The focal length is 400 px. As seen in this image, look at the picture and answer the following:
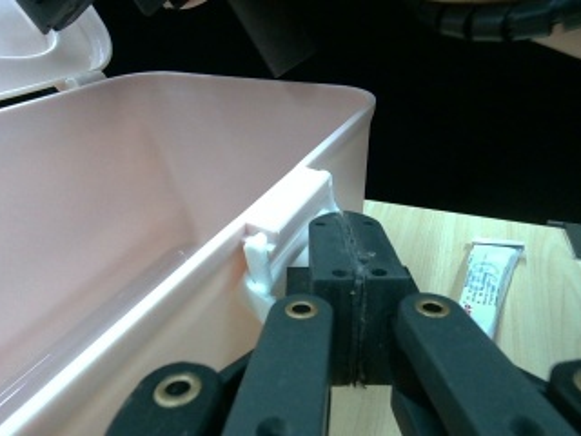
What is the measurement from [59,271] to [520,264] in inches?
11.71

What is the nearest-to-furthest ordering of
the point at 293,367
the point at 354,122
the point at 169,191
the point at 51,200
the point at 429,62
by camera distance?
the point at 293,367 < the point at 354,122 < the point at 51,200 < the point at 169,191 < the point at 429,62

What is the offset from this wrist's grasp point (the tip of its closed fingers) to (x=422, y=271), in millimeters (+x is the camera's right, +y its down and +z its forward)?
(77, 30, 159)

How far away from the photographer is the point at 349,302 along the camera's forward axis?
2.99 inches

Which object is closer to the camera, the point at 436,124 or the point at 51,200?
the point at 51,200

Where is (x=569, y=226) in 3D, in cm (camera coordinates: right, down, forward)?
(22.3, 0.7, 30.3)

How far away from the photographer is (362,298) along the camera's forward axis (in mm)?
76

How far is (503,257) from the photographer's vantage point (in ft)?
0.910

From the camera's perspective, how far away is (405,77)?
0.700 metres

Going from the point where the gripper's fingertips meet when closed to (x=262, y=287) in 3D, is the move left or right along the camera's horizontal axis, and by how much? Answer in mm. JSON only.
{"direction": "left", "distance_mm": 21}

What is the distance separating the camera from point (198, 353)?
0.081m

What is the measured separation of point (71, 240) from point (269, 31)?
0.159m

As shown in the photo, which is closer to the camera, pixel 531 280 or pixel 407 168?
pixel 531 280

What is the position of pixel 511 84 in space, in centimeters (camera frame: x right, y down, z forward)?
(37.7, -22.8, 65.1)

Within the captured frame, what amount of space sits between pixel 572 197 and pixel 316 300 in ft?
2.726

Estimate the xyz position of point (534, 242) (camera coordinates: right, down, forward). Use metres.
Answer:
(0.187, 0.019, 0.292)

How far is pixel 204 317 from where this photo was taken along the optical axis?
0.079 metres

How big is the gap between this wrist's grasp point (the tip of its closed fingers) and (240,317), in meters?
0.038

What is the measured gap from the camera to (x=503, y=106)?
67.3 centimetres

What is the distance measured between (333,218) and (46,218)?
181 millimetres

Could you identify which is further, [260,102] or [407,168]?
[407,168]

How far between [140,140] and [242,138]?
71mm

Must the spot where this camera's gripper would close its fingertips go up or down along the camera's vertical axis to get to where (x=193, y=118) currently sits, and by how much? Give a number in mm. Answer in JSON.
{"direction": "up", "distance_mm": 69}

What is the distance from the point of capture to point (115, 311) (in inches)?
10.02

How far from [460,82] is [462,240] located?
48.5 centimetres

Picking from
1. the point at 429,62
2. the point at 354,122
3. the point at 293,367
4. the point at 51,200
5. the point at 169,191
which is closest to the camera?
the point at 293,367

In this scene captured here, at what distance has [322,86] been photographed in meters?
0.198
